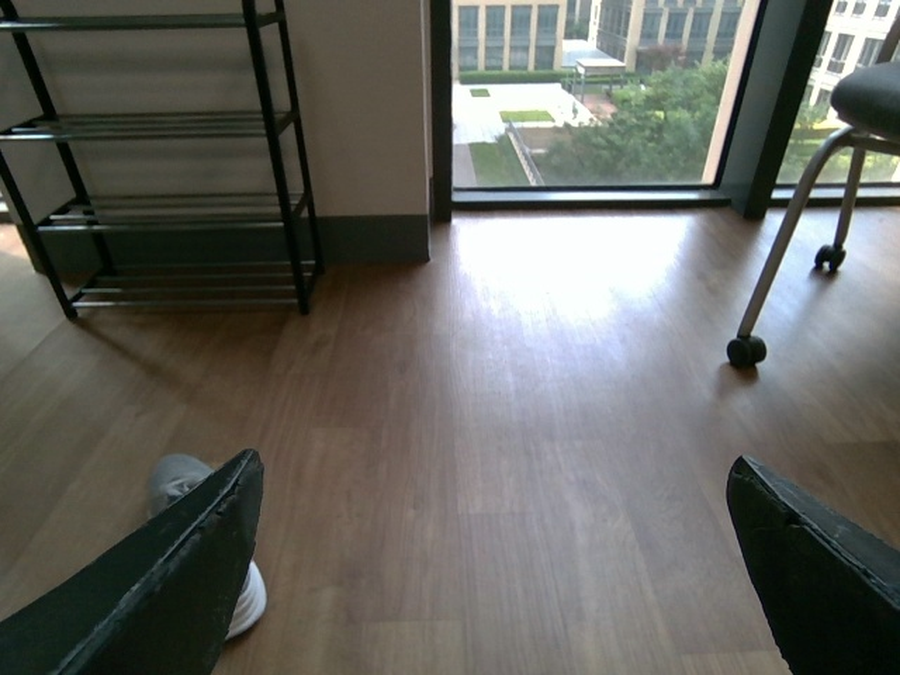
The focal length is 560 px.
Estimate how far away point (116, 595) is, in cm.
6.4
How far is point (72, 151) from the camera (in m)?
1.19
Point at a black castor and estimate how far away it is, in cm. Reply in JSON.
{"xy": [746, 350], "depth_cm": 96.5}
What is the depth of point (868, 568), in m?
0.07
